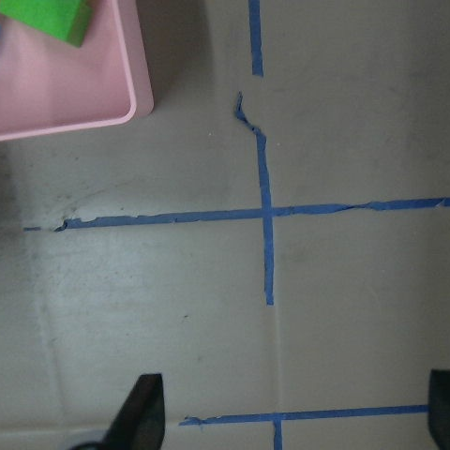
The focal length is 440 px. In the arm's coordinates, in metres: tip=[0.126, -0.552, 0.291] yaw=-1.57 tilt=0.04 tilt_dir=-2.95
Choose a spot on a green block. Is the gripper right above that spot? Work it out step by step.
Green block: at (49, 17)
Spot straight below the gripper: (271, 238)
Error right in the image ~ -0.189 m
Error up in the image ~ 0.206 m
Image right, in the arm's axes = (cos(yaw), sin(yaw)) = (cos(-1.57), sin(-1.57)) = (0.001, -1.000)
Image up, in the arm's axes = (-sin(yaw), cos(yaw)) = (1.000, 0.001)
Move = error right * image right + error up * image up = -0.189 * (0.001, -1.000) + 0.206 * (1.000, 0.001) = (0.206, 0.189) m
Goal = tip + move = (0.126, -0.552) + (0.206, 0.189) = (0.332, -0.363) m
Length of the move = sqrt(0.206**2 + 0.189**2) = 0.280 m
Lined up (within 0.02 m)? 0.280 >= 0.02, so no
